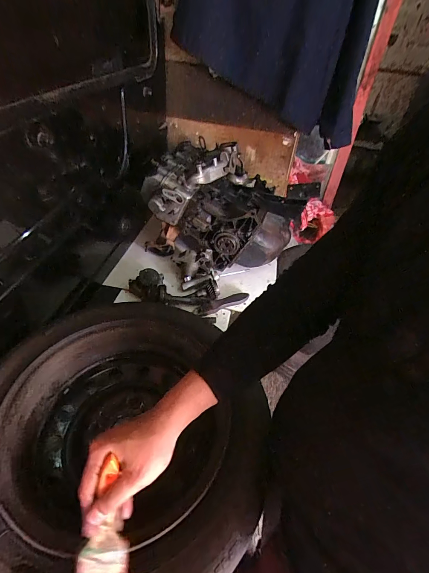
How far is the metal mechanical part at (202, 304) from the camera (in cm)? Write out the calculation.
Edges: (137, 276), (242, 303)
True span ≈ 34.3 cm
Span in the image = √((242 - 137)² + (303 - 276)²) = 108 px
Focal length ≈ 300 px
Distance from the camera = focal length · true span / span in the image = 300 · 34.3 / 108 = 95.3 cm
